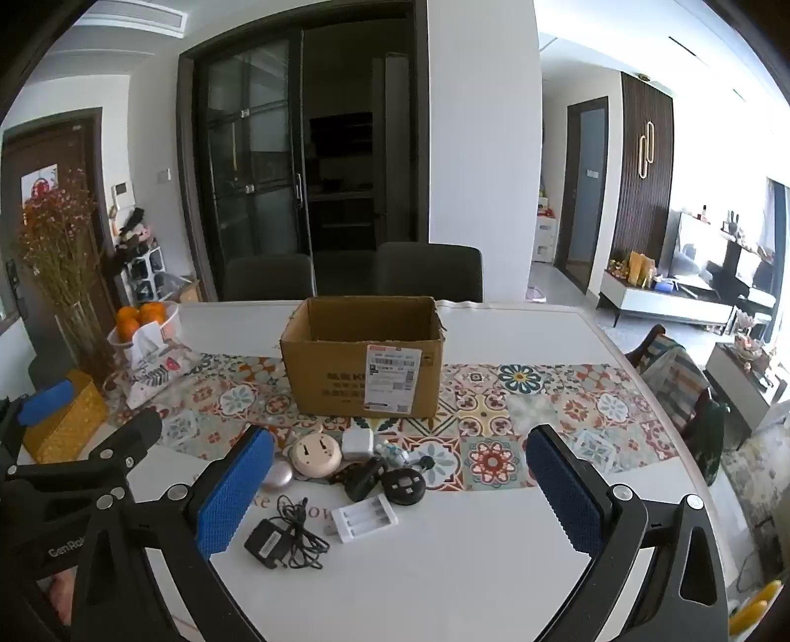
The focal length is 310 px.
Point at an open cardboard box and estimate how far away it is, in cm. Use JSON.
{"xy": [363, 353], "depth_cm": 41.6}
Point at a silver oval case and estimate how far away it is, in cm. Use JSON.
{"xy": [278, 477], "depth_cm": 36.3}
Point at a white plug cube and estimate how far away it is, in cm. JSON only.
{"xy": [358, 440], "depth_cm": 42.2}
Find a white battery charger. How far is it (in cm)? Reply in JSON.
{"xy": [366, 516], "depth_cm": 34.1}
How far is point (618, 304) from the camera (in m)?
2.10
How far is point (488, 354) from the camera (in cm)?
64.6
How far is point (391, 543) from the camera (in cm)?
31.2
